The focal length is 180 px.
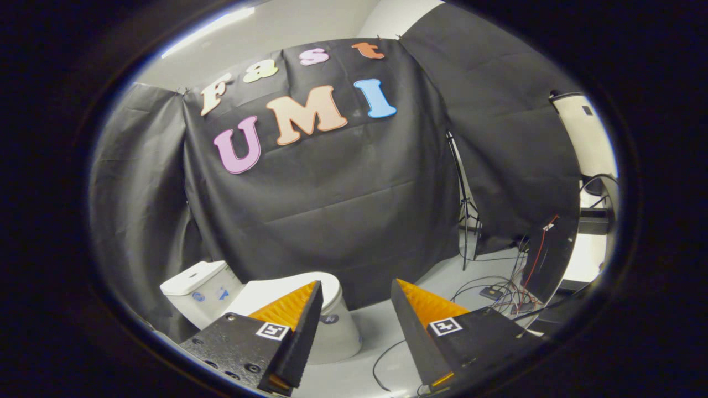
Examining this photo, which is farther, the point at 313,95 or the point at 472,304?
the point at 313,95

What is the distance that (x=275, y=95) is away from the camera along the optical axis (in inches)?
26.11

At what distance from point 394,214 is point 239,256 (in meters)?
0.808

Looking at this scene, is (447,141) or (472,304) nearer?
(472,304)

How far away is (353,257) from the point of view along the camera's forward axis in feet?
2.585

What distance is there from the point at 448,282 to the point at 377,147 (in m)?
0.819

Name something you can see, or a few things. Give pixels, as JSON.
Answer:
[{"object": "tank", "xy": [201, 287]}, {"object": "lid", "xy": [332, 287]}, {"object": "bowl", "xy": [338, 337]}]

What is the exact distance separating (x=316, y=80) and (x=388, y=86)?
0.373m

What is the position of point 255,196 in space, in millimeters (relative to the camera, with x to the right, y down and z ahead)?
(-470, -34, 709)

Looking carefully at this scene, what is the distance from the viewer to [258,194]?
711mm

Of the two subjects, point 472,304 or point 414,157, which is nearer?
point 472,304

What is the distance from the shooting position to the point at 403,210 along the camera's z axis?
789mm

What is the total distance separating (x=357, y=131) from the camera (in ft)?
2.445

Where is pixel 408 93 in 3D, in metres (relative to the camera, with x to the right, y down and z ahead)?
(0.249, -0.638, 0.709)

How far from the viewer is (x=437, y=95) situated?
707mm

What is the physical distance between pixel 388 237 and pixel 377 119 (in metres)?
0.634

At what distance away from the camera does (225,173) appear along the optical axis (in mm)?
684

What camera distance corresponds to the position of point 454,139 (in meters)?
0.775
